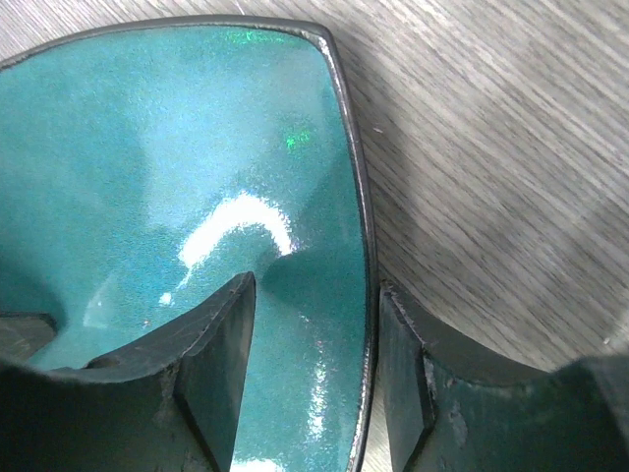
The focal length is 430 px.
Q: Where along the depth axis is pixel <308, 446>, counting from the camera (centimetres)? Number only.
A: 16.0
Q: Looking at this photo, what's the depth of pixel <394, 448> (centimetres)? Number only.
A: 10.3
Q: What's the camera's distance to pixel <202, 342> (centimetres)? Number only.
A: 8.9
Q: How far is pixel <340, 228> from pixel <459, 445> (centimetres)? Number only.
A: 8.5
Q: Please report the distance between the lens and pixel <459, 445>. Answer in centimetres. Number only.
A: 5.9
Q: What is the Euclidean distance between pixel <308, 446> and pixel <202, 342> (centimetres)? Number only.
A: 9.4
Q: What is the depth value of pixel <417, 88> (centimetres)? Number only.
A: 12.7
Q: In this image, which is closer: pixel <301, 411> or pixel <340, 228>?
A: pixel <340, 228>
